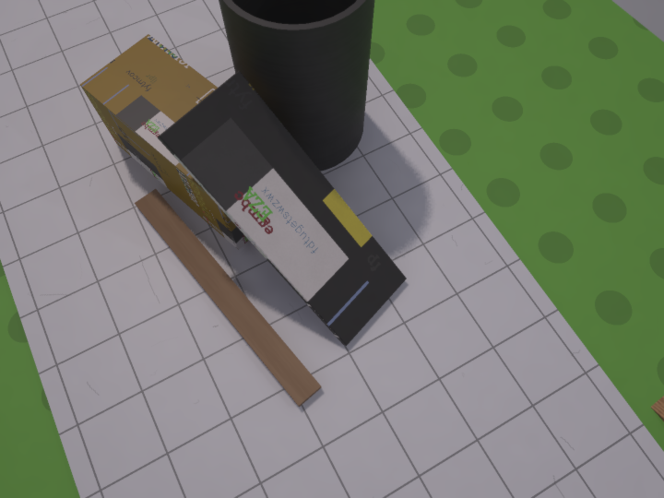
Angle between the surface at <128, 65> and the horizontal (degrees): 0
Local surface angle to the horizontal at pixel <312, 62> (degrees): 90
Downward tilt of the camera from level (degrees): 66
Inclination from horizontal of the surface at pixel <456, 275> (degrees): 0
